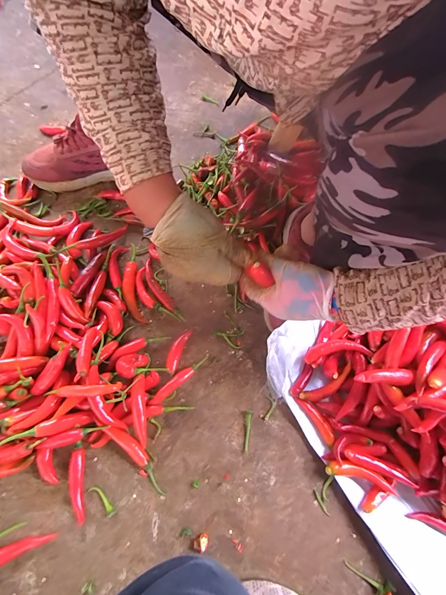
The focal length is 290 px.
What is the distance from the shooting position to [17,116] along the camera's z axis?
66.0 centimetres

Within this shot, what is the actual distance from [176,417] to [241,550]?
0.595ft

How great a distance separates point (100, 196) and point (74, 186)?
0.056 m

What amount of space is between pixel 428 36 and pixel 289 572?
521mm

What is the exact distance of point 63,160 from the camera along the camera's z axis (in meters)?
0.531

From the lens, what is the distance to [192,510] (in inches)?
15.29

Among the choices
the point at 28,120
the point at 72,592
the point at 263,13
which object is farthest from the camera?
the point at 28,120

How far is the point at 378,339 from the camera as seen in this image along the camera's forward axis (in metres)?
0.433

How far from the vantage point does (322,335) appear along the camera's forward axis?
465mm

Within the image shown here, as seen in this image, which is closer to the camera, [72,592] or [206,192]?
[72,592]

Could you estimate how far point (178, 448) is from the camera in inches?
16.35

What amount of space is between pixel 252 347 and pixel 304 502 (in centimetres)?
22.1

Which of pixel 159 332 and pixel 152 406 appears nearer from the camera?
pixel 152 406

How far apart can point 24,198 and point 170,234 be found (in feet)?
1.371

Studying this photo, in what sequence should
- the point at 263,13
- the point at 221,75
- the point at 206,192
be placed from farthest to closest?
the point at 221,75
the point at 206,192
the point at 263,13

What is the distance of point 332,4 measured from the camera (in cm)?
15.3

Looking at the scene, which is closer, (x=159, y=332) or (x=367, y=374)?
(x=367, y=374)

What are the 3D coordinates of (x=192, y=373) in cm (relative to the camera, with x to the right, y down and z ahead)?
(-4.7, 11.5, 44.8)

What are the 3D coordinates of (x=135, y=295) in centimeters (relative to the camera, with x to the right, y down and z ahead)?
(-14.7, -0.3, 49.6)

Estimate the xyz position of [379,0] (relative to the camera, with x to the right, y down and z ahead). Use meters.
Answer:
(0.076, -0.144, 0.143)

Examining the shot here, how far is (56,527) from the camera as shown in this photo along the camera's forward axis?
1.229 feet

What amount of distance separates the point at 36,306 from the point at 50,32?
32.3cm

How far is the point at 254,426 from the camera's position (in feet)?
1.415
